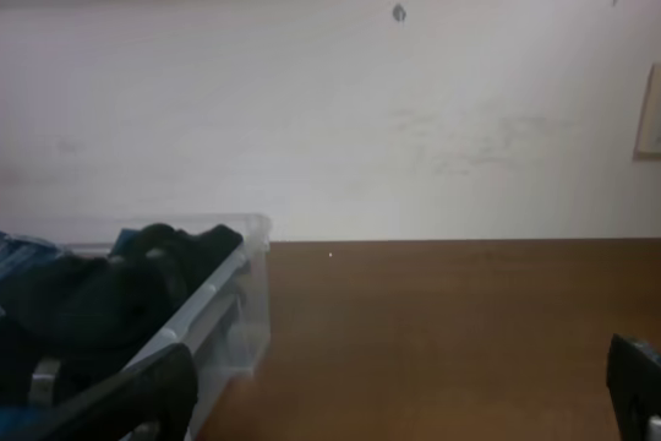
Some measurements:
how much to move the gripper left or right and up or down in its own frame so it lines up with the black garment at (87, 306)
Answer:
18.7cm left and 8.1cm down
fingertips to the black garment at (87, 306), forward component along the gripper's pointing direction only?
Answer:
About 12.8cm
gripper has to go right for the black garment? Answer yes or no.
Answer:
No
